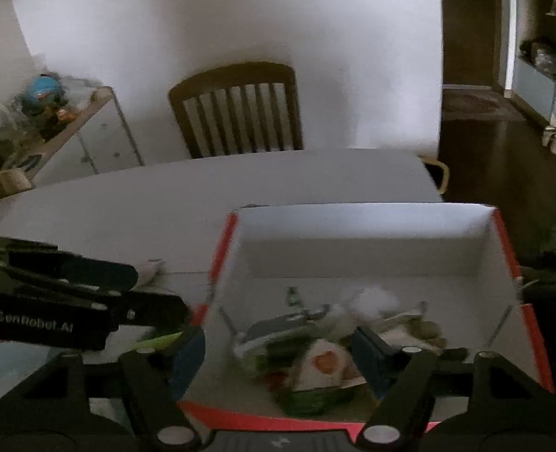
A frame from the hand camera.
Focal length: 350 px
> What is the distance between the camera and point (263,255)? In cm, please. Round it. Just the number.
40
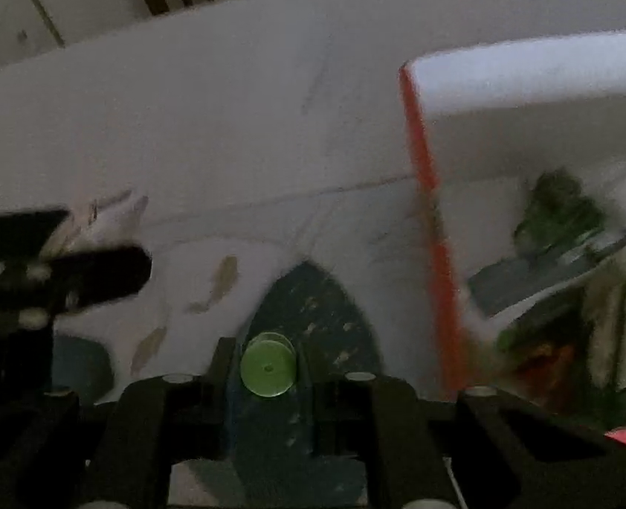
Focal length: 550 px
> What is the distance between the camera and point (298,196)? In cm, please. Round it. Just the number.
42
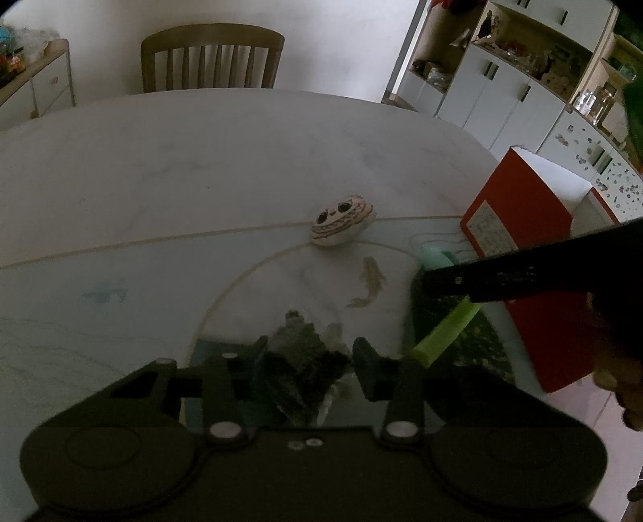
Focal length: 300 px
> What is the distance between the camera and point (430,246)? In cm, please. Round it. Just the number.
25
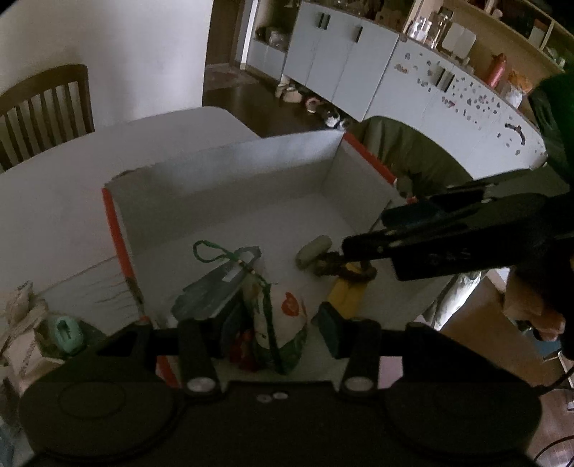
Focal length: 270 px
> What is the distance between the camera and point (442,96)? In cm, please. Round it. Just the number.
119
